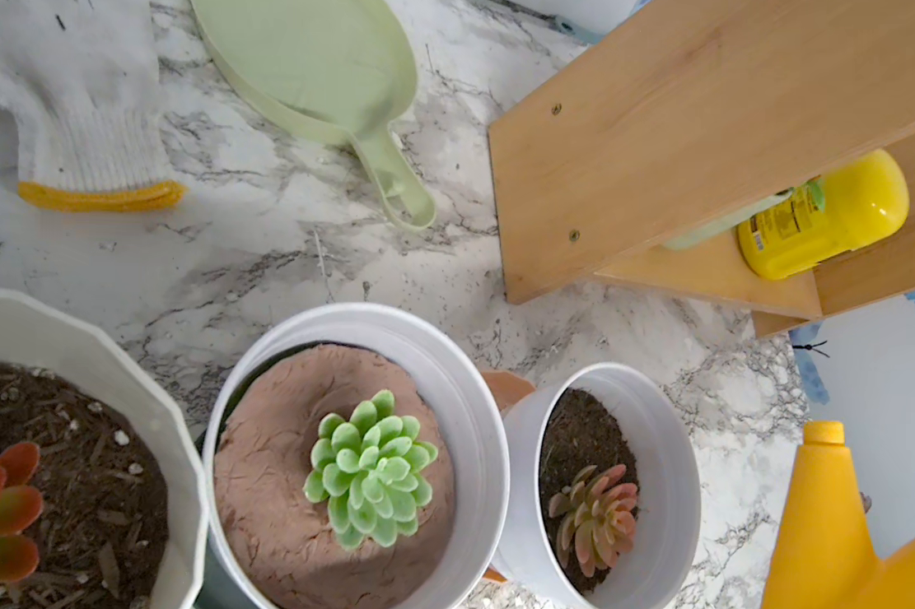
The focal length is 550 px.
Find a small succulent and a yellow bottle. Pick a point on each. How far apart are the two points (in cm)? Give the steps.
Small succulent: at (593, 514), depth ≈ 30.7 cm
Yellow bottle: at (832, 214), depth ≈ 46.1 cm
Difference in the image plane ≈ 30.0 cm
Depth difference = 46.1 - 30.7 = 15.4 cm
Straight-line distance = √(difference in the image plane² + depth difference²) = √(30.0² + 15.4²) = 33.7 cm
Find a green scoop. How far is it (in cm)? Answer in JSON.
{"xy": [309, 49], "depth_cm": 38.4}
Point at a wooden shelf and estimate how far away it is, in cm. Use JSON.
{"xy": [745, 66], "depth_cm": 32.2}
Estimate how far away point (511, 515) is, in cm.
27.2
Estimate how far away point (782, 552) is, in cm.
23.8
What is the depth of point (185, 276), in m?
0.31
